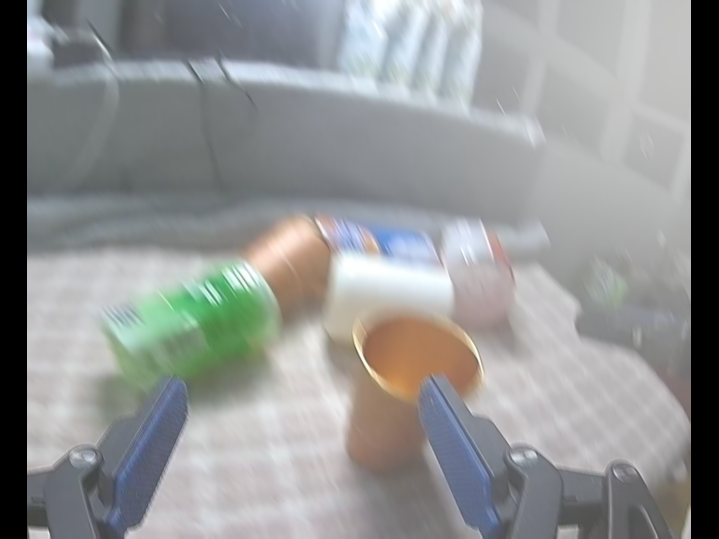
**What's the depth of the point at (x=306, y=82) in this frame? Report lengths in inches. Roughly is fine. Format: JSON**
{"estimate_in": 16}

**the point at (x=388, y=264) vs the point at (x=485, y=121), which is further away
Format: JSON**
{"estimate": "point at (x=485, y=121)"}

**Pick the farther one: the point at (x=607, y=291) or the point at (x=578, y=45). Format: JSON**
{"estimate": "point at (x=578, y=45)"}

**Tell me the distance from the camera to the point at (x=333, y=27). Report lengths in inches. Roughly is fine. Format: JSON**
{"estimate_in": 41}

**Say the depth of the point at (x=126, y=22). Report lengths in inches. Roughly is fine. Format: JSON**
{"estimate_in": 32}

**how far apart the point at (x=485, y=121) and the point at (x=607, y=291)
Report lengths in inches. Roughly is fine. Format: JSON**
{"estimate_in": 19}

